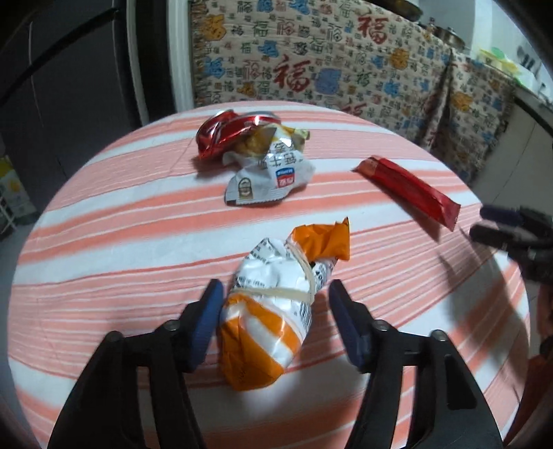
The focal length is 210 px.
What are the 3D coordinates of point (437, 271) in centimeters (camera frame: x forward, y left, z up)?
(14.0, -13.9, -3.8)

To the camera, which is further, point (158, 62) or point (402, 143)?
point (158, 62)

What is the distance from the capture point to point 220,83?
0.508 metres

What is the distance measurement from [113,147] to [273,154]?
26.2cm

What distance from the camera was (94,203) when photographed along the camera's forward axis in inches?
6.30

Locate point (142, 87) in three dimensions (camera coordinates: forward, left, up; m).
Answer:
(0.412, 0.370, 0.394)

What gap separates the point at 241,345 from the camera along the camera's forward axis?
0.256ft

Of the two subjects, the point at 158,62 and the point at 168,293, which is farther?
the point at 158,62

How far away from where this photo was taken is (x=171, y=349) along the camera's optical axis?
0.060m

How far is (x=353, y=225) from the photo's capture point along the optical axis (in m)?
0.166

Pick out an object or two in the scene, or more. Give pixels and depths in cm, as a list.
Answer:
- striped round table (104,242): 13.4 cm
- long red wrapper (408,190): 17.5 cm

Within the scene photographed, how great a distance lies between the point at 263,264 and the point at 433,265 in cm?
15.1

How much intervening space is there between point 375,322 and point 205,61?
0.673m

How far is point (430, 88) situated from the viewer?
53.5 centimetres

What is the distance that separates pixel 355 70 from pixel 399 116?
0.935 feet

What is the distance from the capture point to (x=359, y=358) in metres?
0.065

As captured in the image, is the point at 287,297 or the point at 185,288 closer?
the point at 287,297

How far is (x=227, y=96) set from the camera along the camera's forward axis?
54.7 centimetres
